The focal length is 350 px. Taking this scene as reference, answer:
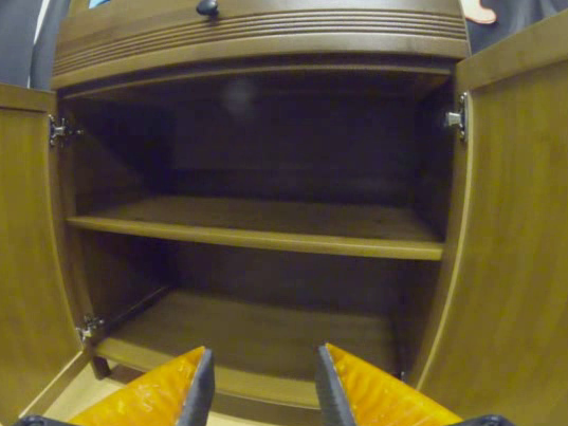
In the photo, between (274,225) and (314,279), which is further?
(314,279)

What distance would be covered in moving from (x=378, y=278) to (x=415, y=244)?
37.0cm

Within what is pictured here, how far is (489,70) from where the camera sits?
0.721 feet

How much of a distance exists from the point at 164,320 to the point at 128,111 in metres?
0.459

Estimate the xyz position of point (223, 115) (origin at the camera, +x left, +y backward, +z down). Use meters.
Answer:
(0.115, -0.625, -0.214)

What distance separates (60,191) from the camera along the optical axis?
401mm

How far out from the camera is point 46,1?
80.0 centimetres

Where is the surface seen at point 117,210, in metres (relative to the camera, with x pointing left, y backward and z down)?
(0.255, -0.478, -0.005)

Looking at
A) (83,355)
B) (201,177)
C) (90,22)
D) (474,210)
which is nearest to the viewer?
(474,210)

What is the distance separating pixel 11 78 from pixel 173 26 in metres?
0.933

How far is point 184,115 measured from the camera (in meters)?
0.638

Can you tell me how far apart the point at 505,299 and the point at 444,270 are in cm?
12.7

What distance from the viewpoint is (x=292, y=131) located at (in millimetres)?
610

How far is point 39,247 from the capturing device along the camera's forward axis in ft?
1.220

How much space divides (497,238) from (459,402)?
0.620ft

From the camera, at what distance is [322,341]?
0.589m

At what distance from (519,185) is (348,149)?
1.358ft

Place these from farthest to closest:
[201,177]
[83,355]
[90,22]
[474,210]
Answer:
[201,177], [83,355], [90,22], [474,210]

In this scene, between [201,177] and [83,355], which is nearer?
[83,355]

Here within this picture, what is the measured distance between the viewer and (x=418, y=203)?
0.520m

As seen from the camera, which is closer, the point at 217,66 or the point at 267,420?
the point at 217,66

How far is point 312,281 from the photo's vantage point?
705 millimetres

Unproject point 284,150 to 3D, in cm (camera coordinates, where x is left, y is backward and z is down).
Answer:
(-0.1, -61.9, -13.1)
